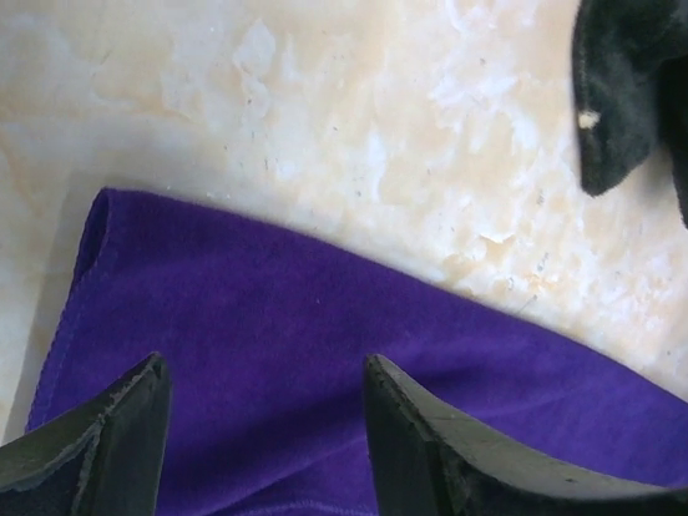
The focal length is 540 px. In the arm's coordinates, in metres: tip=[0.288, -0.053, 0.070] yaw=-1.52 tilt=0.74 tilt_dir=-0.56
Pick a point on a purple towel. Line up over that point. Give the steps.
Purple towel: pixel (262, 308)
Spot straight below the gripper: (196, 315)
Gap right in the picture ≈ 0.026 m
Gap up in the picture ≈ 0.000 m
Picture right, in the arm's axes = (cos(yaw), sin(yaw)) = (cos(-1.52), sin(-1.52)) = (0.051, -0.999)
Picture up, in the arm's axes = (-sin(yaw), cos(yaw)) = (0.999, 0.051)
Move = gap right × picture right + gap up × picture up = 0.026 × (0.051, -0.999) + 0.000 × (0.999, 0.051) = (0.001, -0.026) m
Target = tip + move = (0.288, -0.053) + (0.001, -0.026) = (0.289, -0.079) m
Distance to move = √(0.001² + (-0.026)²) = 0.026 m
Lined up to begin with (within 0.02 m)? 0.026 ≥ 0.02, so no
